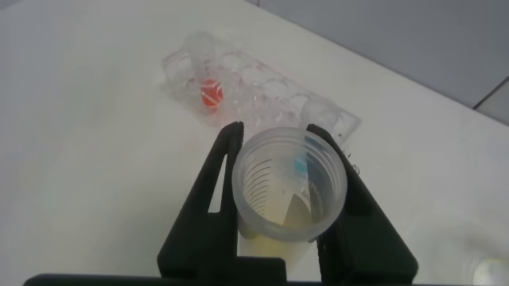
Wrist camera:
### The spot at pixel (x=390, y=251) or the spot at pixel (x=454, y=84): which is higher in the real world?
The spot at pixel (x=390, y=251) is higher.

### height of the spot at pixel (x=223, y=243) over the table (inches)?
Its height is 8.6 in.

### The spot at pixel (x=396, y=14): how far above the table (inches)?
It's 3.2 in up.

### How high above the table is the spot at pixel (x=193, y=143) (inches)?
It's 0.0 in up.

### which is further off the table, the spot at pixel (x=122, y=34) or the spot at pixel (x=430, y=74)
The spot at pixel (x=430, y=74) is higher.

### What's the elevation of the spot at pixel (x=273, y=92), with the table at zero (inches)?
Its height is 2.2 in.

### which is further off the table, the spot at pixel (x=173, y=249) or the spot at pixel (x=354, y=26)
It's the spot at pixel (x=173, y=249).

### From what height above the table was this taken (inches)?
The camera is at 11.5 in.

